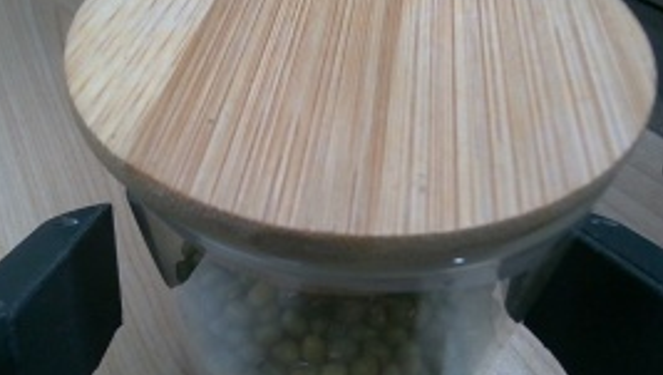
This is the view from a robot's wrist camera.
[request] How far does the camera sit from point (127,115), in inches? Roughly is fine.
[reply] Looks like 2 in.
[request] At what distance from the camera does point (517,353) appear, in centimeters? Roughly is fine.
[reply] It's about 13 cm away.
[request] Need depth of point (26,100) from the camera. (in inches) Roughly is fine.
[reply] 7 in or so.
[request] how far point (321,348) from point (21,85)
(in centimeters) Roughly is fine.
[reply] ~18 cm
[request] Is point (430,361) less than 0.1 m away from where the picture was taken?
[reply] Yep.
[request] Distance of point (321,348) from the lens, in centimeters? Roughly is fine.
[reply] Depth: 6 cm.
